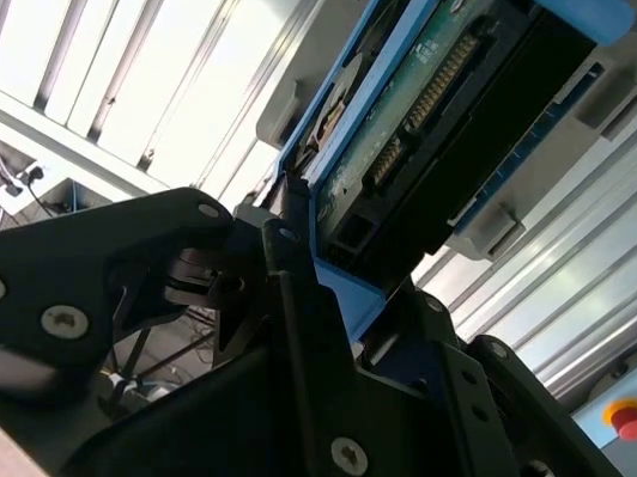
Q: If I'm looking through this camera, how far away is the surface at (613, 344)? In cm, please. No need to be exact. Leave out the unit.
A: 44
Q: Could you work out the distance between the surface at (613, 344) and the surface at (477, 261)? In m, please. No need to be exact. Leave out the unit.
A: 0.17
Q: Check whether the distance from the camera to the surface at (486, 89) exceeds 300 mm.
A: No.
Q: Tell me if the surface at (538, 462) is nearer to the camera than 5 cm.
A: No.
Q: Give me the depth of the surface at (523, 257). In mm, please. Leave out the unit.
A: 394
